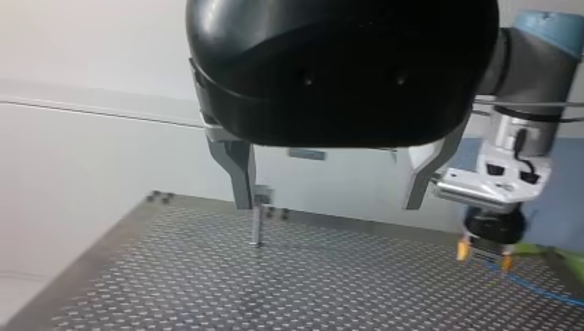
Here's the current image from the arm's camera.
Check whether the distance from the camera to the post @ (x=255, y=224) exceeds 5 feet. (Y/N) N.
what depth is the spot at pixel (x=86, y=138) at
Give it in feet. 4.4 feet.
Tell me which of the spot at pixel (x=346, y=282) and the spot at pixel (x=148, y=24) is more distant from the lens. The spot at pixel (x=148, y=24).
